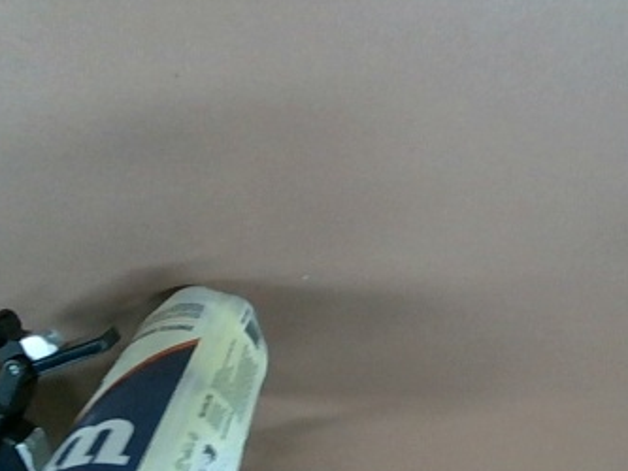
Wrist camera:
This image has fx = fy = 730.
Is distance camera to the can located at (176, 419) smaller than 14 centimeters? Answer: Nope
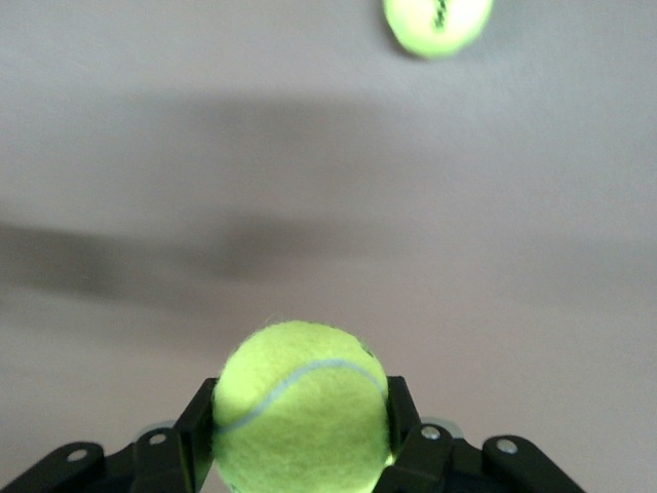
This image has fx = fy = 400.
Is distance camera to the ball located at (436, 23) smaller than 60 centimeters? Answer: Yep
